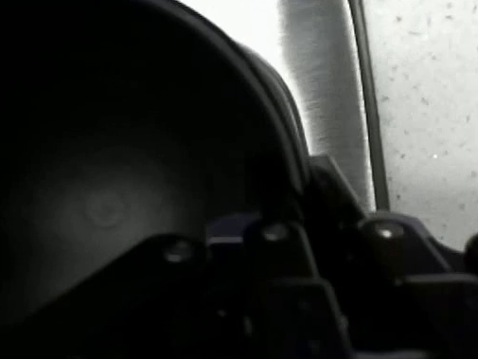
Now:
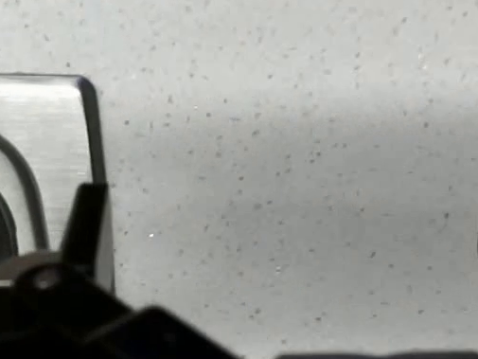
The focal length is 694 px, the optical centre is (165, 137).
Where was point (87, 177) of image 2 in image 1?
[354, 90]
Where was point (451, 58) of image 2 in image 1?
out of view
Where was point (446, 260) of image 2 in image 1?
out of view
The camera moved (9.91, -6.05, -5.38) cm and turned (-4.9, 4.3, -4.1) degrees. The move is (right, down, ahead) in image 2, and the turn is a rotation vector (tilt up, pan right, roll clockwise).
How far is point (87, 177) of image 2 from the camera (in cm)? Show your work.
In image 1: (354, 90)
Lens distortion: small
Corrected for the turn = (354, 90) rotated by (4.9, -4.3, 4.1) degrees = (305, 43)
Disparity in x = 305 − 87 = 218 px
Pixels from centre = 305 − 165 = 140 px
Depth = (focal length × move right − pixels from centre × move ahead) / disparity = (694 × 9.91 − 140 × (-5.38)) / 218 = (6877.54 − (-753.2)) / 218 = 7630.74 / 218 = 35.0 cm
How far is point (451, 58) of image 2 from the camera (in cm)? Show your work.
In image 1: out of view, so can't triangulate
Depth ≈ 33.1 cm
